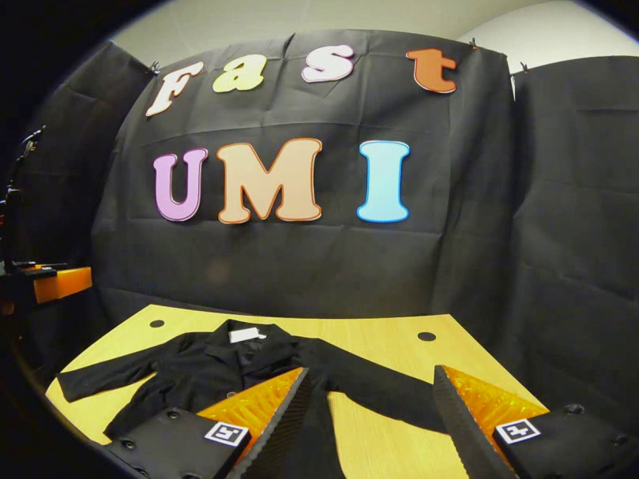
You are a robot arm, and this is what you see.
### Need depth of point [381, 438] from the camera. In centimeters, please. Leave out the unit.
27.1

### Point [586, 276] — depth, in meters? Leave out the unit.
0.456

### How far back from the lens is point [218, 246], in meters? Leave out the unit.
0.855

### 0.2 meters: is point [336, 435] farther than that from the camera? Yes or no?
yes

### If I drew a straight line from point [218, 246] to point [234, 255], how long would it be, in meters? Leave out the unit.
0.072

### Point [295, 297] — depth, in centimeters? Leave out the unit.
83.7

